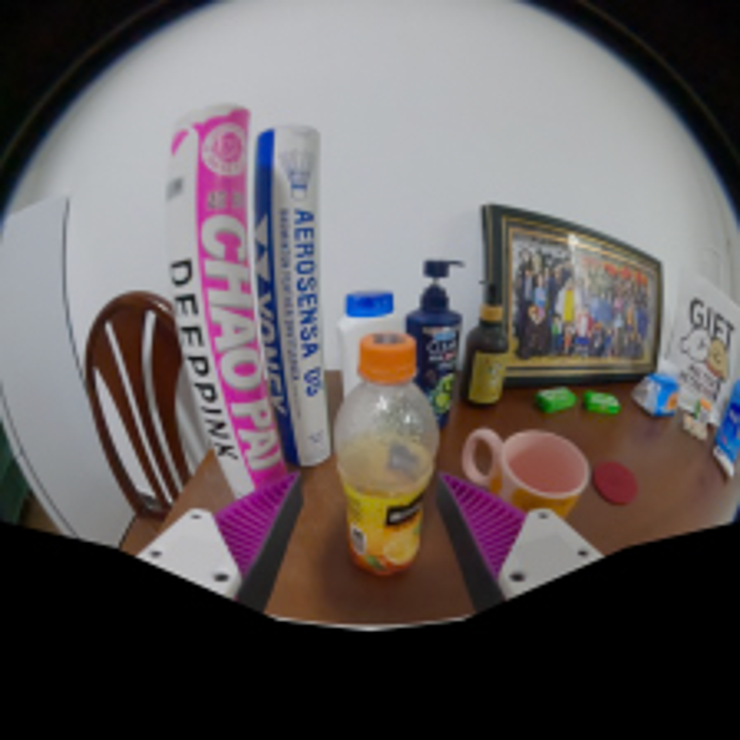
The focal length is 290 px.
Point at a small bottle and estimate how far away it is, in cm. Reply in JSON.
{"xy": [388, 434], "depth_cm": 15.5}
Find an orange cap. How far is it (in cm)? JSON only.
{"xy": [388, 355], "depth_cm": 14.8}
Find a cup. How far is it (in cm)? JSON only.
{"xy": [533, 467], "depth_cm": 26.2}
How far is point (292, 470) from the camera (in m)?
0.349
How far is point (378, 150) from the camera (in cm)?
43.8
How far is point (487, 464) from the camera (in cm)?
35.2
